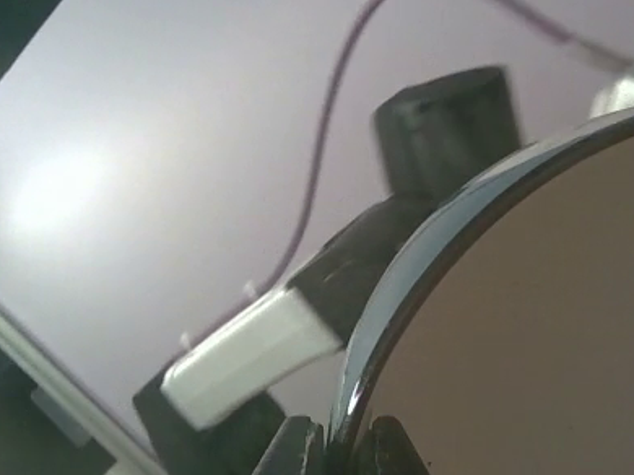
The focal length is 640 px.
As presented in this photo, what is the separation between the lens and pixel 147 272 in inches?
34.02

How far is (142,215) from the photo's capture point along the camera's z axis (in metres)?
0.86

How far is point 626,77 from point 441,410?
17.8 cm

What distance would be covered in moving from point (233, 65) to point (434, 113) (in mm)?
568

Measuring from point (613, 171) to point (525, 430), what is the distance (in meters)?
0.05

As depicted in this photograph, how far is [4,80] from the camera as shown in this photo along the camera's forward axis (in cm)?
86.8

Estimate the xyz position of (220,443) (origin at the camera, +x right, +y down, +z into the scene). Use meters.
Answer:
(-0.076, 0.161, 0.507)

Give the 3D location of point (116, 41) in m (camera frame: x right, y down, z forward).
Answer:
(-0.263, -0.258, 0.841)

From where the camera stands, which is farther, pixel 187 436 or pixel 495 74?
pixel 187 436

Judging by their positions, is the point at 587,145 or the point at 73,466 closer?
the point at 587,145

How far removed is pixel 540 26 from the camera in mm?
775

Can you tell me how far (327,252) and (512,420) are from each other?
0.25 metres

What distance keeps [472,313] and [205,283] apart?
0.77 metres

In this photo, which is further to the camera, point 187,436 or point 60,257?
point 60,257

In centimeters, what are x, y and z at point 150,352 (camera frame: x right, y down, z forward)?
(-22.4, 15.4, 87.5)

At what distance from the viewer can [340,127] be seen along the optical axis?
0.81 meters

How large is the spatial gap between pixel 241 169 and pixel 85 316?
29.5cm

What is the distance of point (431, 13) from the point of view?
0.79m

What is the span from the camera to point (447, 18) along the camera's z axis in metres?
0.79

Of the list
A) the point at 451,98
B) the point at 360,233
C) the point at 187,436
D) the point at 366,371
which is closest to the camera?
the point at 366,371

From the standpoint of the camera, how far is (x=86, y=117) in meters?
0.85

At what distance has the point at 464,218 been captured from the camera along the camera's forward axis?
0.09m

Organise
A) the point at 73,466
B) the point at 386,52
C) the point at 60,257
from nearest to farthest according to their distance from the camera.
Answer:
the point at 386,52 → the point at 60,257 → the point at 73,466
